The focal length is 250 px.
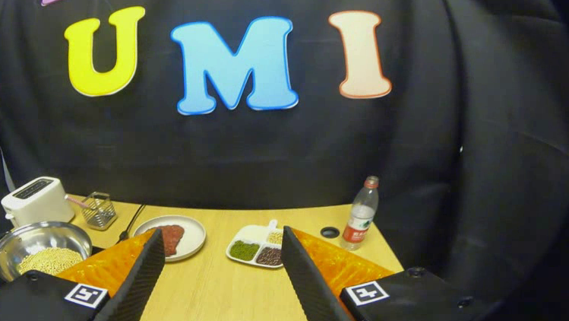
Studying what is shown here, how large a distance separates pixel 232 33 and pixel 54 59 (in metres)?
0.671

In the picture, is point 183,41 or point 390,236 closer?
point 183,41

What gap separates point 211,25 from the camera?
566mm

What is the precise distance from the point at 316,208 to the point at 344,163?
184 mm

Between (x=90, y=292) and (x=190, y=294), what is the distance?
47.1cm

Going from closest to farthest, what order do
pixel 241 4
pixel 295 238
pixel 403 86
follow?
1. pixel 295 238
2. pixel 241 4
3. pixel 403 86

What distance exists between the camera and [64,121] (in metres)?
0.589

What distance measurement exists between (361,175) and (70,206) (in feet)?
3.213

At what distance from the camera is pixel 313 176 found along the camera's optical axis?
77.5 cm

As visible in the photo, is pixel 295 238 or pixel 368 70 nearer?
pixel 295 238

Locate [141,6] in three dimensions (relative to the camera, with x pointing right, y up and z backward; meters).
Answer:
(-0.403, 0.527, -0.499)

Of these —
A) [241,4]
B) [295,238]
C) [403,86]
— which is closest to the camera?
[295,238]

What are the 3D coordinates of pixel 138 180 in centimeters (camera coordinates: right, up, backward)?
(-48.4, -9.1, -71.6)

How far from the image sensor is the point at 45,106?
1.795ft

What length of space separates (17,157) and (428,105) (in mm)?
1546

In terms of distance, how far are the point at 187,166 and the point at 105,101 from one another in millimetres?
364

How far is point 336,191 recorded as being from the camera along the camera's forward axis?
0.803m

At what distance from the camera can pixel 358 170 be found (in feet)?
2.568

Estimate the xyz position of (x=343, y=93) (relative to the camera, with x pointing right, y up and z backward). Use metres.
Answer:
(0.184, 0.215, -0.689)

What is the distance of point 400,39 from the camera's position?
25.01 inches

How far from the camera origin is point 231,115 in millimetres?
677

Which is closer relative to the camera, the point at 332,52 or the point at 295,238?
the point at 295,238

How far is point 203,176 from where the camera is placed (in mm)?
739
